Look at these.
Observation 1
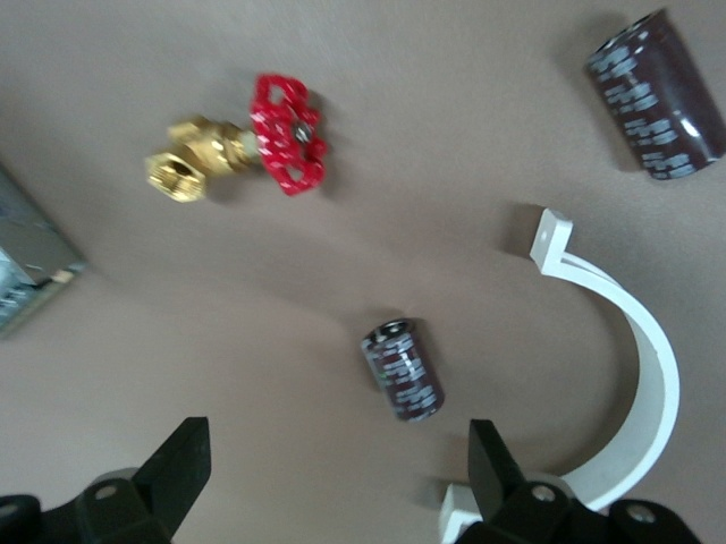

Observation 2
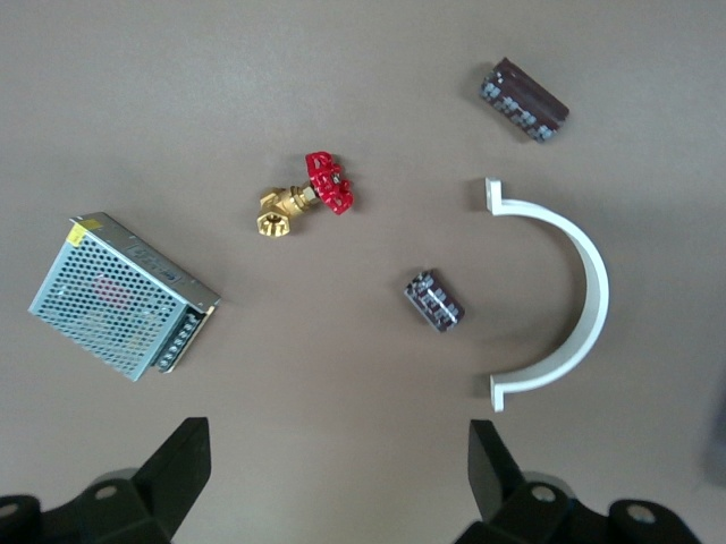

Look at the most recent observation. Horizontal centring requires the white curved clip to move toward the left.
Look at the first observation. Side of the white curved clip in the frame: right.
